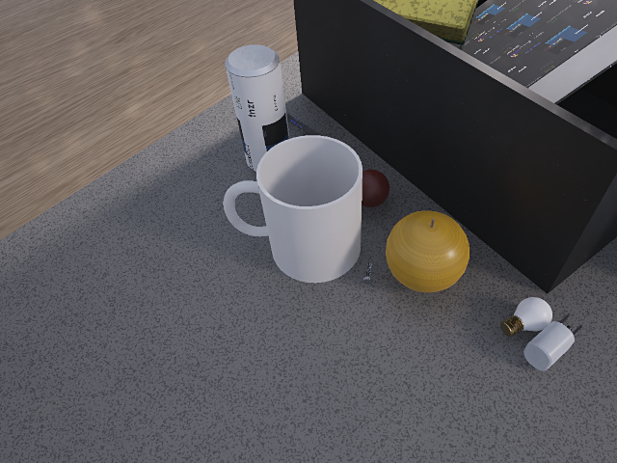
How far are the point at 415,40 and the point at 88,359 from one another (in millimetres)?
397

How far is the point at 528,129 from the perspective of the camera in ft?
1.211

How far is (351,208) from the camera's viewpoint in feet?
1.346

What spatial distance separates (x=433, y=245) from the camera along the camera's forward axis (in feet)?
1.330

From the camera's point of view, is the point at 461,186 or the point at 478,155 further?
the point at 461,186

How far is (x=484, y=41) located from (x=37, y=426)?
51.9 cm

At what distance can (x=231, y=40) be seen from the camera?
2.236m

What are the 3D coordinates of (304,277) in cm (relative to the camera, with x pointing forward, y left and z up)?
(46.4, 0.4, -4.3)

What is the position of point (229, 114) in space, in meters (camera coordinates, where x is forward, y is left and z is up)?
(0.643, 0.101, 0.151)

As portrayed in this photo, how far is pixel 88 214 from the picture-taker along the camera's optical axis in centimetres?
54.6

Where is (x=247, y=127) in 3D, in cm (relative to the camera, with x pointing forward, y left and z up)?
(51.6, 6.3, 10.8)

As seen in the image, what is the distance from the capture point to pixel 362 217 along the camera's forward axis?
1.695 ft

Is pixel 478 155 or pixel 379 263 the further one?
pixel 379 263

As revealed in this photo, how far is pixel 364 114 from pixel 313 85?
0.338 ft

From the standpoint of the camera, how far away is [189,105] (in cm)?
194.6

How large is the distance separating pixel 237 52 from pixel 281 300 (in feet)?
0.801

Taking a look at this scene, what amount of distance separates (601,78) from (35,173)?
1743 millimetres

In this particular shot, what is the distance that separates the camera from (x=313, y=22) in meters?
0.552

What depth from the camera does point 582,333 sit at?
41.5cm

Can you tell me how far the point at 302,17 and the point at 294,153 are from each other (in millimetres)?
208
